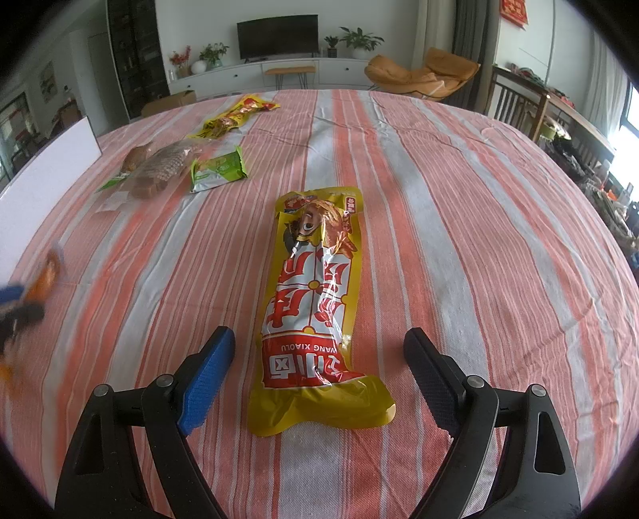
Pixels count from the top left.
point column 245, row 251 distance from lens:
14.1 cm.
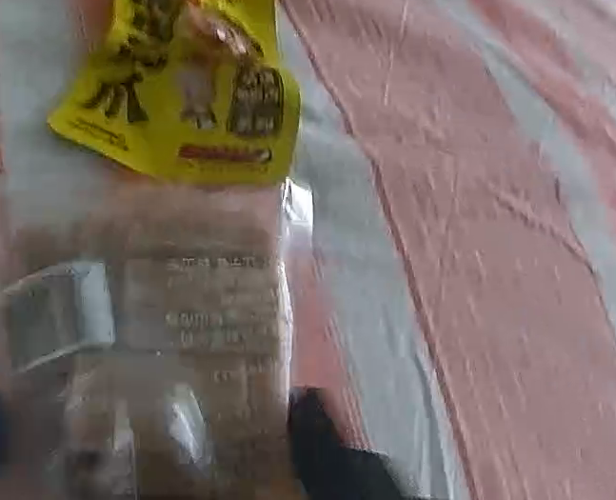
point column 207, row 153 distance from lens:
15.1 cm.
